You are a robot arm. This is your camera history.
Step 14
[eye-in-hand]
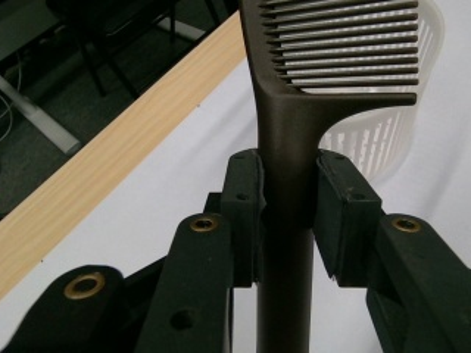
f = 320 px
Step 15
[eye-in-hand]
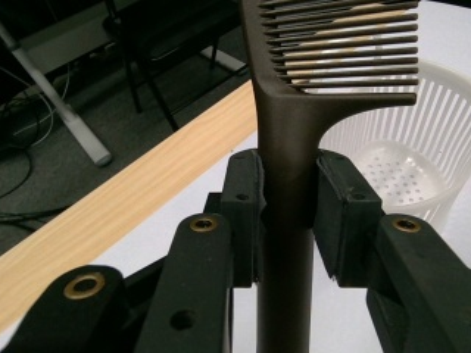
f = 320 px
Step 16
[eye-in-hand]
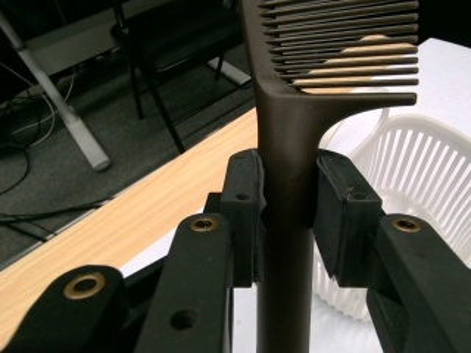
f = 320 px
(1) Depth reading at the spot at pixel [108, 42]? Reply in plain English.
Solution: 143.7 cm from the camera.
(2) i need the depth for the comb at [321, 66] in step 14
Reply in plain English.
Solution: About 9.2 cm.
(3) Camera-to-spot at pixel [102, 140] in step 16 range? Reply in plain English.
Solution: The depth is 144.7 cm.
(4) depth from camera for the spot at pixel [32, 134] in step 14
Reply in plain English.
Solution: About 141.9 cm from the camera.
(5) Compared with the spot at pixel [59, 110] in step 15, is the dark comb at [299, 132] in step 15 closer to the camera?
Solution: Yes.
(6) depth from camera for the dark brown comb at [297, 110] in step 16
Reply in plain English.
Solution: 9.2 cm.
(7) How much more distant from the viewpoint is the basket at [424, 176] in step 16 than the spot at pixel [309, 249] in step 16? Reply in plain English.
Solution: Around 14.0 cm, I think.
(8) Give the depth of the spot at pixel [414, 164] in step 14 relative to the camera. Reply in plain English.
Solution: The camera is 24.5 cm from the spot at pixel [414, 164] in step 14.
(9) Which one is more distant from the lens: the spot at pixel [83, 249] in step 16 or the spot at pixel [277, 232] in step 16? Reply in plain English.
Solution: The spot at pixel [83, 249] in step 16 sits farther back.
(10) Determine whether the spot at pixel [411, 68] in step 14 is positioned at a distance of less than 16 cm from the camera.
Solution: Yes.
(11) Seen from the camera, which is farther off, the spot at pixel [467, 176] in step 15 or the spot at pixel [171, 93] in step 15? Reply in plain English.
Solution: That would be the spot at pixel [171, 93] in step 15.
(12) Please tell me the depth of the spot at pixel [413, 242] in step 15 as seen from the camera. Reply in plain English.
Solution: The depth is 6.4 cm.
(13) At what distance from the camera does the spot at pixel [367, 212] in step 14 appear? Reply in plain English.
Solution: That's 7.4 cm.
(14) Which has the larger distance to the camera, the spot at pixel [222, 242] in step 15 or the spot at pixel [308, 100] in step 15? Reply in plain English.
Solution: The spot at pixel [308, 100] in step 15 is further away.
